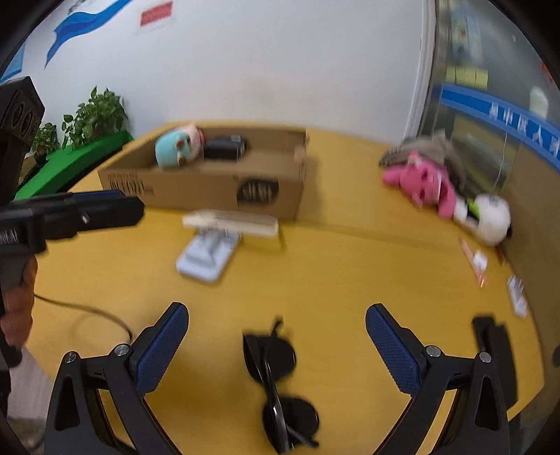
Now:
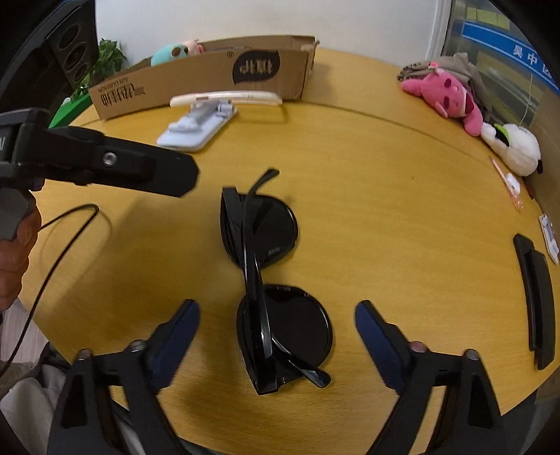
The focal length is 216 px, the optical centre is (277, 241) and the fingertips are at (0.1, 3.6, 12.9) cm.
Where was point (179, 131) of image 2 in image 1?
[195, 260]
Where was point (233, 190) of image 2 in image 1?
[251, 336]
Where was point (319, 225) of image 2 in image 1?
[312, 355]
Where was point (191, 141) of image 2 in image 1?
[206, 272]
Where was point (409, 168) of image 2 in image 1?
[387, 285]
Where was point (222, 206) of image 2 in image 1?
[244, 345]
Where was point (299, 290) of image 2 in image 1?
[299, 397]
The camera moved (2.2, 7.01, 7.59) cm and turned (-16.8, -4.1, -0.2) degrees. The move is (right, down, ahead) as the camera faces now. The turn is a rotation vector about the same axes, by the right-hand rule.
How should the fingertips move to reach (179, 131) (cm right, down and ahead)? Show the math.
Same point in image 1: (195, 260)
Lens distortion: too large to triangulate
Depth by eye ≈ 20.8 cm
Right of the camera ≈ -11.3 cm
Down from the camera ≈ -12.8 cm
From the fingertips = (right, down, depth) − fingertips = (-11.3, -12.8, 20.8) − (0.1, 3.6, 12.9) = (-11.4, -16.4, 7.9) cm
Would closing now pinch that exact spot? no
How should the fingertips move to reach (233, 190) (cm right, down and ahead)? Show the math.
Same point in image 1: (251, 336)
Lens distortion: too large to triangulate
Depth by eye ≈ 15.9 cm
Right of the camera ≈ -3.3 cm
Down from the camera ≈ -3.9 cm
From the fingertips = (right, down, depth) − fingertips = (-3.3, -3.9, 15.9) − (0.1, 3.6, 12.9) = (-3.4, -7.5, 3.0) cm
Would closing now pinch that exact spot? no
